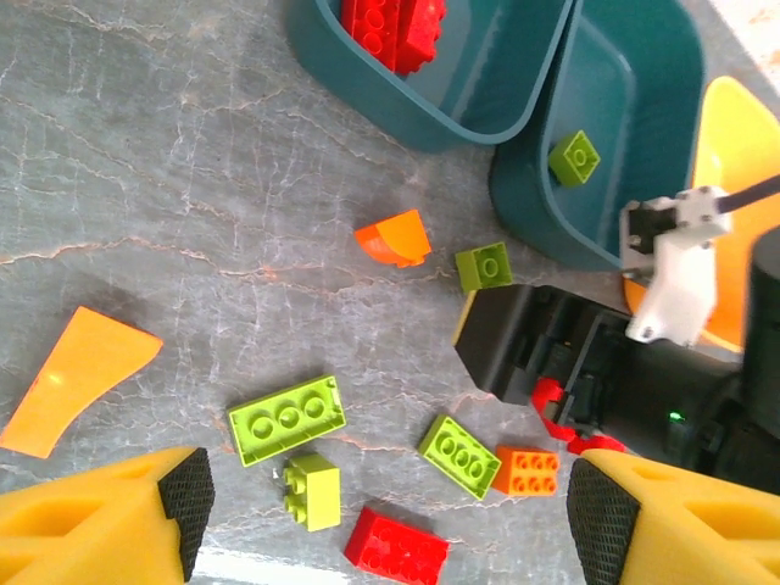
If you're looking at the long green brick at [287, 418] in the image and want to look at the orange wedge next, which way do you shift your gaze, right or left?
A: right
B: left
B
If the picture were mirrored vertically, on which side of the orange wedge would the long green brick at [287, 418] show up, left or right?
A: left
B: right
B
